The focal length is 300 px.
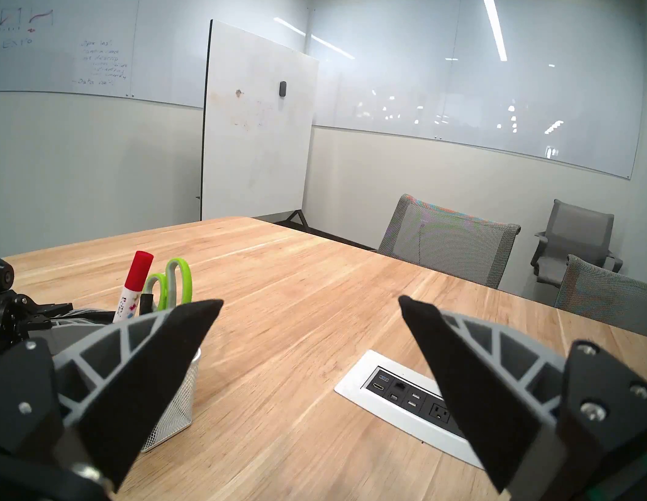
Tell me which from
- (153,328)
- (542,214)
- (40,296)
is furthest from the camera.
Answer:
(542,214)

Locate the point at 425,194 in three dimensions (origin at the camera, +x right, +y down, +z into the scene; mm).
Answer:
(886, -478, 2531)

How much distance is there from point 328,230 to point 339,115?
46.49 inches

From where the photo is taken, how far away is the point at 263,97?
223.6 centimetres

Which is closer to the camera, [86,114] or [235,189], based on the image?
[86,114]

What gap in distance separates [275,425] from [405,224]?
0.935 meters

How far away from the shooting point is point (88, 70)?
140.8 centimetres

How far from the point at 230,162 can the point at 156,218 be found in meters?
0.721

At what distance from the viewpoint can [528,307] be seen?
2.463 feet

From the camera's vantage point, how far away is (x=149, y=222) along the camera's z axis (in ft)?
6.866

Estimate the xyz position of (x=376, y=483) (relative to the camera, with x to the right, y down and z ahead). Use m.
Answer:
(0.058, 0.253, 0.300)

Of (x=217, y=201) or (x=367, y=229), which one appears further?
(x=367, y=229)

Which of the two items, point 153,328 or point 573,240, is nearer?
point 153,328

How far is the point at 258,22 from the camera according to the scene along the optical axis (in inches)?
88.39

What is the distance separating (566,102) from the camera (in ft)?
5.892

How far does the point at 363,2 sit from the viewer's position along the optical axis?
239.2cm

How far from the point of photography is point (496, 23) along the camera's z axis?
189.4 centimetres

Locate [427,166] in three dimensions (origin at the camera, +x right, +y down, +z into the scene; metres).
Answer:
(0.895, -0.714, 2.466)

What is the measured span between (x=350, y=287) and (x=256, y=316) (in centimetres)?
26.1

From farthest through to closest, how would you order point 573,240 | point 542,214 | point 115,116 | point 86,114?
point 542,214 > point 573,240 > point 115,116 > point 86,114

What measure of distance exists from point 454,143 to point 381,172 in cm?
67.7

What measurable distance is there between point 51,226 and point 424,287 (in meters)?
2.102

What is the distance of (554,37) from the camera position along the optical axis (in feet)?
5.589
